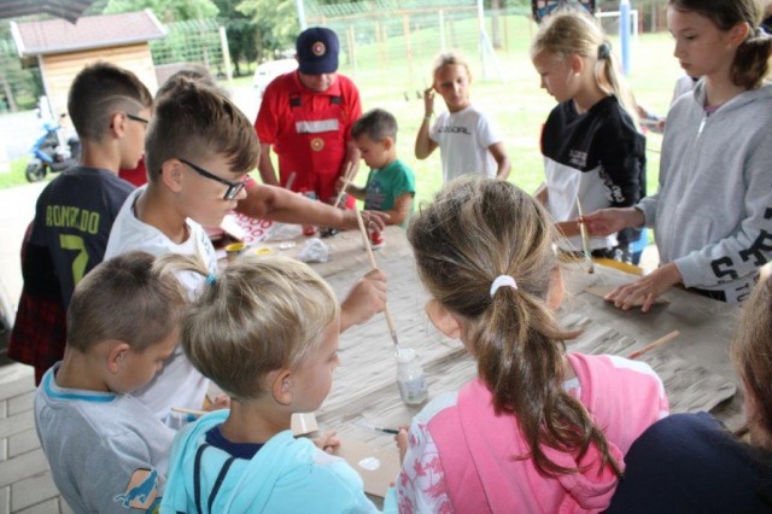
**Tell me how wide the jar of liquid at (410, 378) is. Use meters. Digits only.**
0.04

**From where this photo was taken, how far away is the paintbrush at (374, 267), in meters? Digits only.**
1.57

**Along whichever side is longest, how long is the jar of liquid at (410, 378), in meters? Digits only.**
0.09

